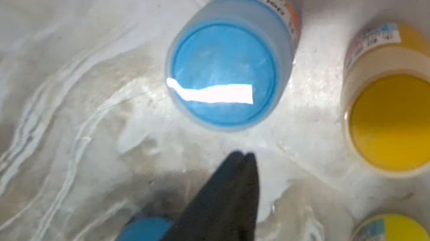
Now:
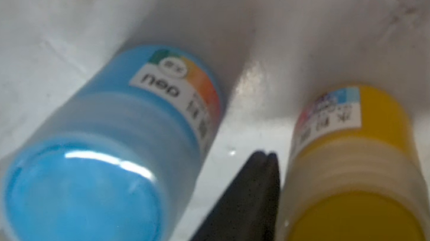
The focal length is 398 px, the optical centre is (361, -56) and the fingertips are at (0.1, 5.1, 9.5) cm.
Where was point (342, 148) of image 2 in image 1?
[389, 53]
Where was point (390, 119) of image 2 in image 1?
[419, 38]
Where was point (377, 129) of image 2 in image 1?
[412, 44]
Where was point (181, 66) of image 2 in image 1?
out of view
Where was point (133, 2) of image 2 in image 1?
out of view
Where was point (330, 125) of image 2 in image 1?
[378, 42]
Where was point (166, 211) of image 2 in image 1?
[278, 84]
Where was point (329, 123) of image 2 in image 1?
[377, 41]
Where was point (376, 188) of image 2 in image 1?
[416, 73]
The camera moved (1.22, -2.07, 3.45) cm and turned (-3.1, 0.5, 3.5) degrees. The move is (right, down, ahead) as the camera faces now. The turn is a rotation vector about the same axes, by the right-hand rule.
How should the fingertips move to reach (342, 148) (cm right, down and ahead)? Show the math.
In image 1: (389, 53)
Lens distortion: small
Without the rotation = (389, 53) rotated by (3.1, -0.5, -3.5) degrees = (391, 28)
Parallax in y = 28 - 148 = -120 px
Pixels from centre = 28 - (-56) = 84 px
Depth = (focal length · move down - pixels from centre · move ahead) / parallax = (398 · (-2.07) - 84 · 3.45) / (-120) = (-823.86 - 289.8) / (-120) = -1113.66 / (-120) = 9.3 cm
Right of the camera ≈ -0.4 cm
Down from the camera ≈ 4.4 cm
From the fingertips = (right, down, depth) - fingertips = (-0.4, 4.4, 9.3) - (0.1, 5.1, 9.5) = (-0.5, -0.7, -0.2) cm
Is that point where the fingertips would close? yes
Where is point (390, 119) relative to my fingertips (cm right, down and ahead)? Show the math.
In image 1: (419, 38)
Lens distortion: small
Without the rotation = (419, 38) rotated by (3.1, -0.5, -3.5) degrees = (420, 12)
Parallax in y = 12 - 119 = -107 px
Pixels from centre = 12 - (-56) = 68 px
Depth = (focal length · move down - pixels from centre · move ahead) / parallax = (398 · (-2.07) - 68 · 3.45) / (-107) = (-823.86 - 234.6) / (-107) = -1058.46 / (-107) = 9.9 cm
Right of the camera ≈ 0.7 cm
Down from the camera ≈ 4.1 cm
From the fingertips = (right, down, depth) - fingertips = (0.7, 4.1, 9.9) - (0.1, 5.1, 9.5) = (0.6, -1.0, 0.4) cm
Is that point where the fingertips would close? maybe
